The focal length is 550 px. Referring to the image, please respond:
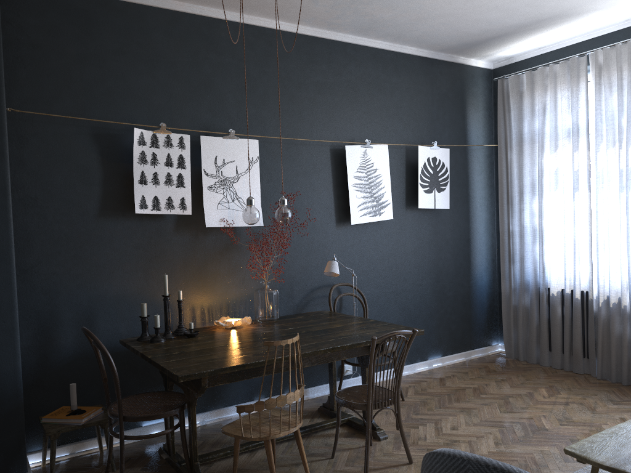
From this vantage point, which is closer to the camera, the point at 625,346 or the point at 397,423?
the point at 397,423

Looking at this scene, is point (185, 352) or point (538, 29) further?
point (538, 29)

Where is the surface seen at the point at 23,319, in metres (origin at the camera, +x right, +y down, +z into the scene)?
(-1.78, 0.45, 3.33)

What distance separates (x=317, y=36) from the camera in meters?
4.46

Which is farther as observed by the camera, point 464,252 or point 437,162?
point 464,252

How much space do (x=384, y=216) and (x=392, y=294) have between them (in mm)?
733

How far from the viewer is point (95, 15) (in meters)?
3.54

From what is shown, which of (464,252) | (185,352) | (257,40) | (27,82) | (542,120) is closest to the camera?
(185,352)

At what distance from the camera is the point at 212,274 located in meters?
4.00

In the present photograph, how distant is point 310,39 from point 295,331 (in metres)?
2.41

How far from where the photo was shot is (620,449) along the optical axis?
6.61ft

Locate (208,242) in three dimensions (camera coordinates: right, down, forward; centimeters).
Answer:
(-78, -2, 398)

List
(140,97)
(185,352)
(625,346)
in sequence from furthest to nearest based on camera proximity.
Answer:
(625,346) > (140,97) > (185,352)

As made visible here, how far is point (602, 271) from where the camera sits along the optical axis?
458 centimetres

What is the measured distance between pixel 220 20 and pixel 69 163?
1.53 meters

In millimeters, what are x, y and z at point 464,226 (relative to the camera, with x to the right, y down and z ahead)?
(1487, -189, 5458)

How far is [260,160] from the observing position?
4.21m

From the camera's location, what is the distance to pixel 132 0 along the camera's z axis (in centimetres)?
365

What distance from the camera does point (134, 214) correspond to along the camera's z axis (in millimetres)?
3688

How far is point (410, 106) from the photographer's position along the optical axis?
5.04m

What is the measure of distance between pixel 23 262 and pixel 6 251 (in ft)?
1.07

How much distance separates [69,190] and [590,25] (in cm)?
430

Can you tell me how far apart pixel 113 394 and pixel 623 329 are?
3.95 metres
